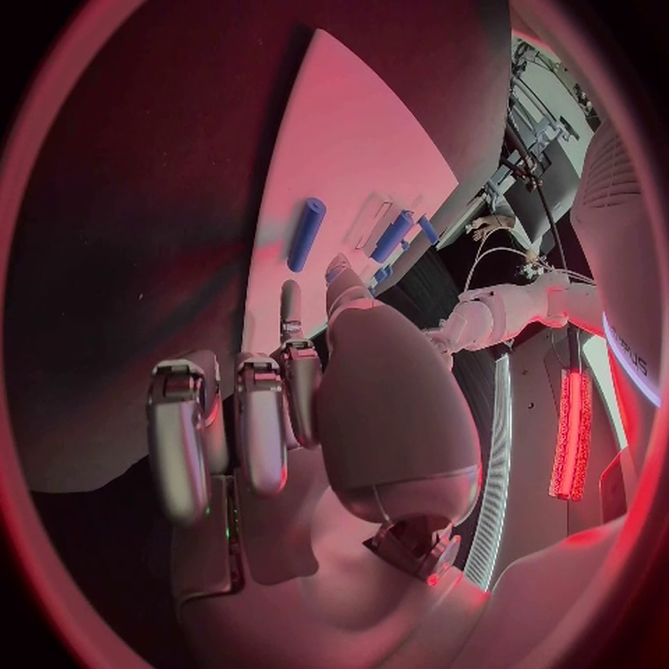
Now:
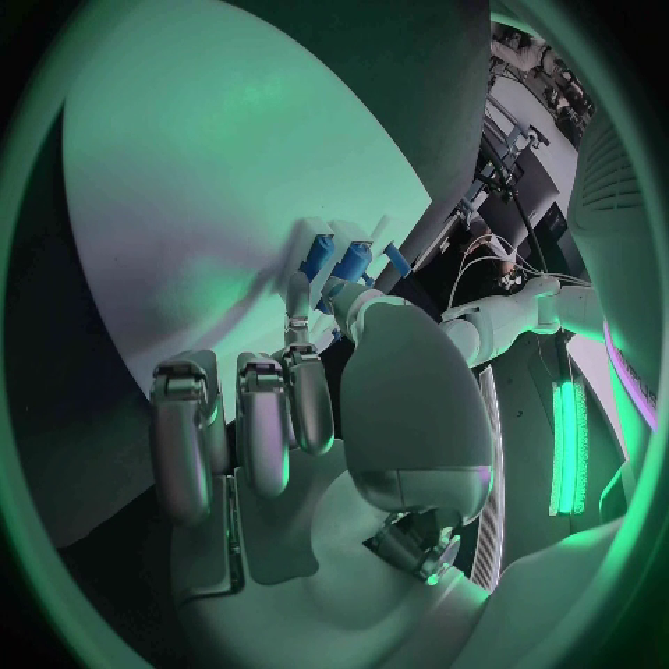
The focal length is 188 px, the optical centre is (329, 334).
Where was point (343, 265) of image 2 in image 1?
[394, 227]
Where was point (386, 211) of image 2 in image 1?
[422, 189]
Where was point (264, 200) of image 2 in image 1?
[355, 173]
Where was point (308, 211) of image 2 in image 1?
[375, 184]
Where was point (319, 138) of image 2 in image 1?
[391, 140]
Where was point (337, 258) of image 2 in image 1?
[391, 220]
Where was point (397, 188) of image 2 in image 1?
[432, 173]
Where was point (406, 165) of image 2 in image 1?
[439, 156]
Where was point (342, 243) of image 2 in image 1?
[396, 208]
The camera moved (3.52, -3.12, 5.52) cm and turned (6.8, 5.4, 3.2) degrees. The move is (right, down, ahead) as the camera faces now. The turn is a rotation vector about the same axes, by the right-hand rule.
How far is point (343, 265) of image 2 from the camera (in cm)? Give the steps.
In image 1: (394, 227)
Lens distortion: too large to triangulate
Depth ≈ 14.3 cm
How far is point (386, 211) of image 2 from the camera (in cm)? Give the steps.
In image 1: (422, 189)
Lens distortion: too large to triangulate
Depth ≈ 18.4 cm
